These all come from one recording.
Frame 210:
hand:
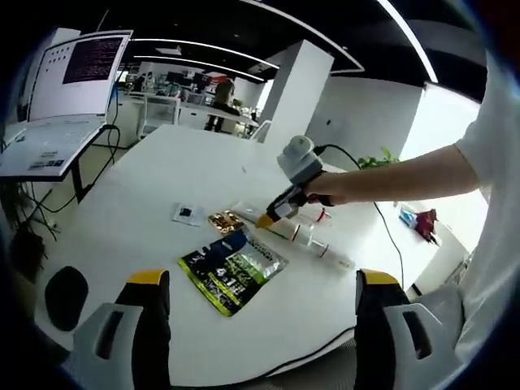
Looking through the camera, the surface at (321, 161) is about 29.0 centimetres away.
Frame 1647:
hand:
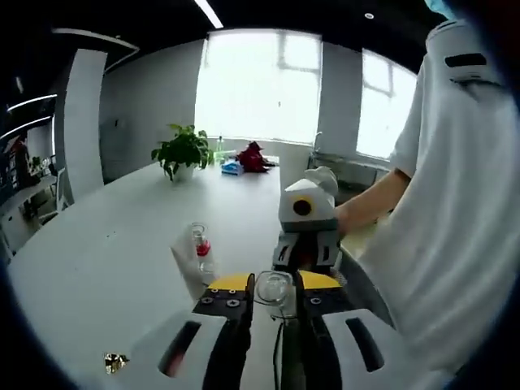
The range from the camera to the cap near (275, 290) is 12.1 centimetres.
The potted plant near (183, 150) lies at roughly 89.6 centimetres from the camera.
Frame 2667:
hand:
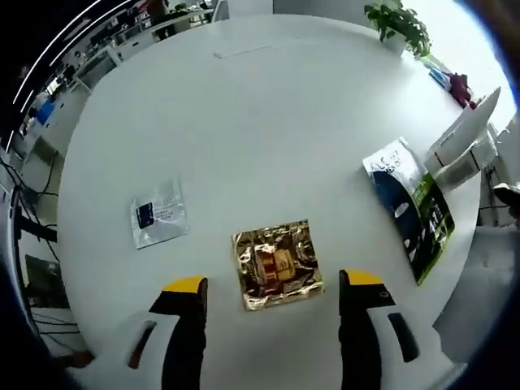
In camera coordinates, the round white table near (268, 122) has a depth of 18.1 centimetres.
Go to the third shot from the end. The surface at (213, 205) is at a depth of 38.8 centimetres.
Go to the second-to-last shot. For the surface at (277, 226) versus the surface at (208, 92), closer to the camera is the surface at (277, 226).
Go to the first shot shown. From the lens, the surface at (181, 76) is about 391.3 centimetres away.
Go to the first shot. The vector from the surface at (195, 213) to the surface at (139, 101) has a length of 232.9 centimetres.
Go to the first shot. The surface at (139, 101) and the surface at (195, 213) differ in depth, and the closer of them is the surface at (195, 213).
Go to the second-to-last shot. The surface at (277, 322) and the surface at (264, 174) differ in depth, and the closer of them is the surface at (277, 322).
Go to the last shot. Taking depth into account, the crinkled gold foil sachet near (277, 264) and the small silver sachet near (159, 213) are 11.9 centimetres apart.
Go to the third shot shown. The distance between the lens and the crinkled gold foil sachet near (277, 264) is 12.7 centimetres.
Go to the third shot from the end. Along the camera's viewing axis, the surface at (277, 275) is 27.5 centimetres out.
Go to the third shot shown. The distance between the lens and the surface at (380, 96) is 21.6 centimetres.
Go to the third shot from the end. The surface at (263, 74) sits 527.1 centimetres from the camera.
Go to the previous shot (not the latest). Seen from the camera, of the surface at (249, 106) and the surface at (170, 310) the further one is the surface at (249, 106).
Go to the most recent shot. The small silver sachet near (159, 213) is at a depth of 14.3 centimetres.
